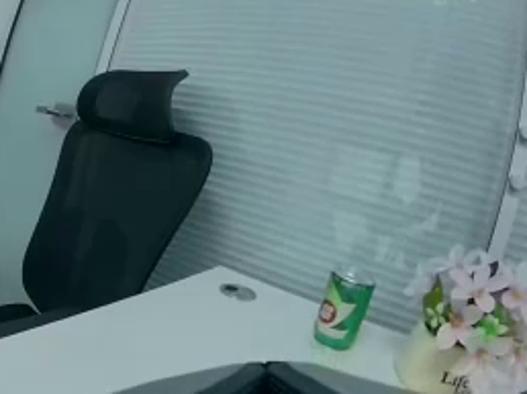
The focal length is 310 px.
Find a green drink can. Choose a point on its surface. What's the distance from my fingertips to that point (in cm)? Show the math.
Where the fingertips would meet: at (286, 358), depth ≈ 11.0 cm
Green drink can: at (346, 297), depth ≈ 40.1 cm
Ahead = object depth - fingertip depth = 40.1 - 11.0 = 29.1 cm
Right of the fingertips ≈ 10.1 cm
Down from the fingertips ≈ 5.5 cm
Total distance = sqrt(ahead^2 + right^2 + down^2) = sqrt(29.1^2 + 10.1^2 + 5.5^2) = 31.3 cm
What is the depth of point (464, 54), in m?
0.524
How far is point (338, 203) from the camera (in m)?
0.635
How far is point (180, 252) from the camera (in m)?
0.778
